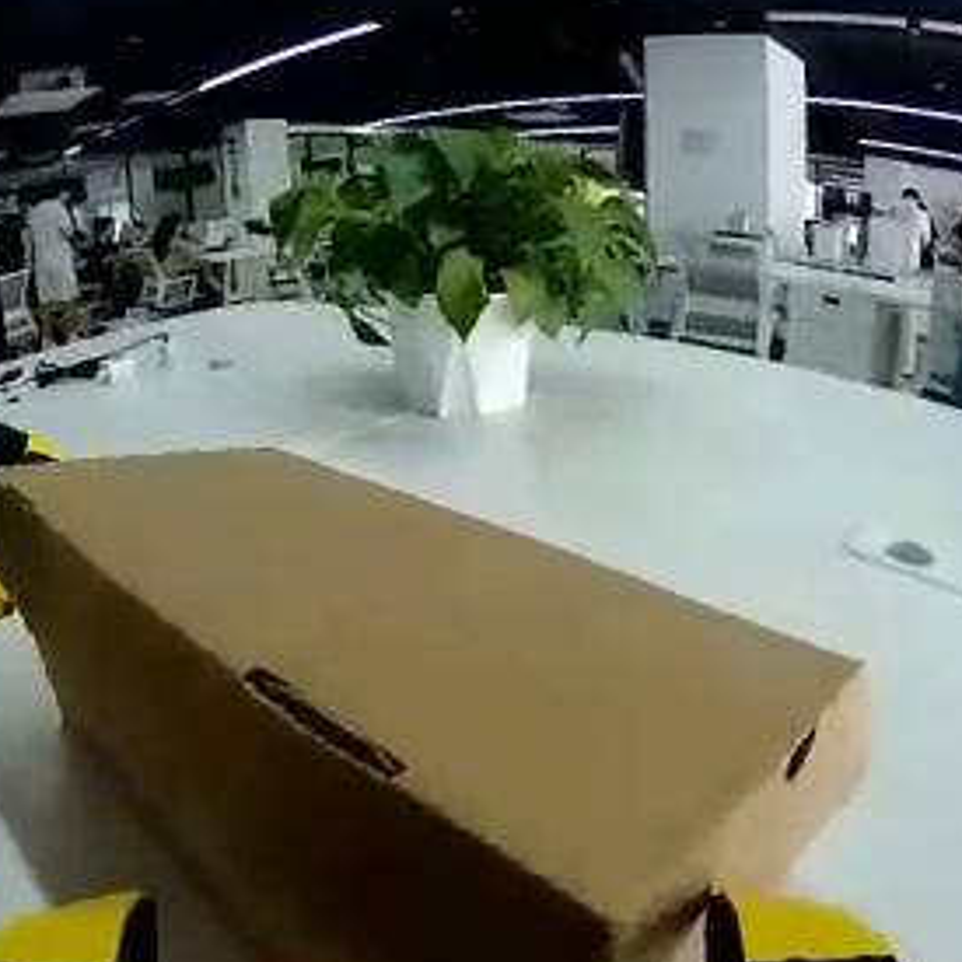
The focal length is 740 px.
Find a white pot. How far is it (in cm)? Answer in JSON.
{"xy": [460, 383], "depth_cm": 71.5}
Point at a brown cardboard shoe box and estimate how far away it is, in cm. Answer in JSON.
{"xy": [460, 760], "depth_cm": 11.8}
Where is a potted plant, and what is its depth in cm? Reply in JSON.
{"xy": [474, 243], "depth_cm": 62.0}
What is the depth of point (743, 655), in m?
0.148
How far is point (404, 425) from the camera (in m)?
0.719
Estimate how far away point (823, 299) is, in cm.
258.3
